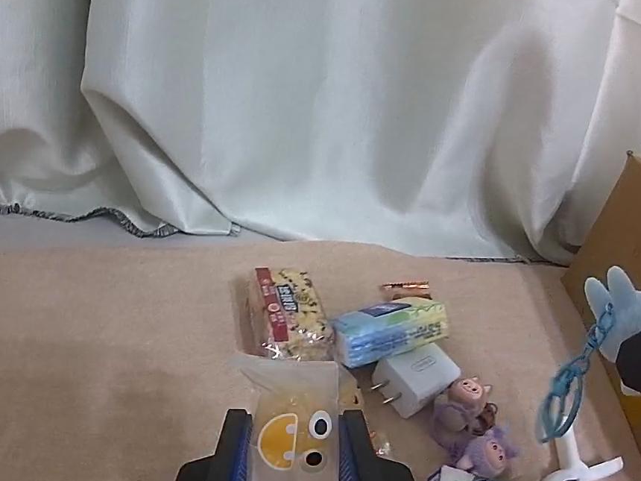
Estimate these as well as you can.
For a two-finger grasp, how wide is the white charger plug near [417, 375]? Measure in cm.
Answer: 5.2 centimeters
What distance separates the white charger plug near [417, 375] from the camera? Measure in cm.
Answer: 28.3 centimeters
